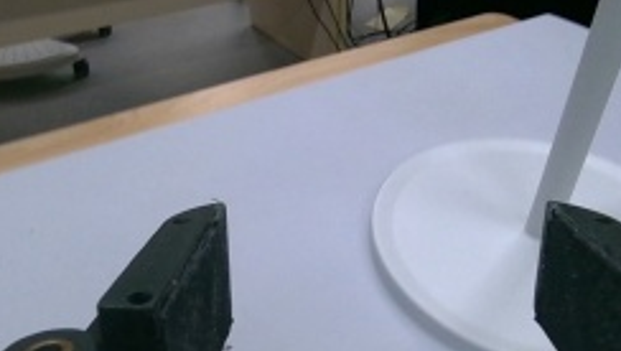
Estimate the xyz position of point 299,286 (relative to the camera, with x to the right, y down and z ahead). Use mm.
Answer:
(-6, 63, 312)

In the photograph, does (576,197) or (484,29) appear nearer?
(576,197)

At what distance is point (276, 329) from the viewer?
0.287m

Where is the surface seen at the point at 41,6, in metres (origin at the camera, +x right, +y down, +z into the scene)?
(-0.653, -0.410, 1.387)

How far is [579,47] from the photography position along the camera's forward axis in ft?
1.956

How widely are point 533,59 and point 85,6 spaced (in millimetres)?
1217

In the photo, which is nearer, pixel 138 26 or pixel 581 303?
pixel 581 303

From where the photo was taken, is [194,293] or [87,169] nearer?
[194,293]

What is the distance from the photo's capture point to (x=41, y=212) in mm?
369

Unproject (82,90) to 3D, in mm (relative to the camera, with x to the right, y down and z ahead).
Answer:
(-777, -289, 1931)

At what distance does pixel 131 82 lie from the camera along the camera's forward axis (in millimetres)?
1975

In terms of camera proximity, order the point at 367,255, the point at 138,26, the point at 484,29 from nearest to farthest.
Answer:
1. the point at 367,255
2. the point at 484,29
3. the point at 138,26

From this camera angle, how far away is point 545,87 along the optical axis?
518 mm

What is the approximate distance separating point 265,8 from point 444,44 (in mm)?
1712

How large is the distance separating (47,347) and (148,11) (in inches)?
62.27

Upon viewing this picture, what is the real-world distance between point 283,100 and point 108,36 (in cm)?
201.9

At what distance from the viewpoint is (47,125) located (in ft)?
5.757

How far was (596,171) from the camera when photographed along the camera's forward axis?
15.45 inches

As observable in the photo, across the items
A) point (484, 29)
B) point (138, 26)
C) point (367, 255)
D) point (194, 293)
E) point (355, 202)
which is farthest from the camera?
point (138, 26)

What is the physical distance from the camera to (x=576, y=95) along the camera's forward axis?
0.964 feet

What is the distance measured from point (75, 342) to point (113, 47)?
2330 millimetres

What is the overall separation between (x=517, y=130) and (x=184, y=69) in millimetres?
1757

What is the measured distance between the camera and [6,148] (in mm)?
475
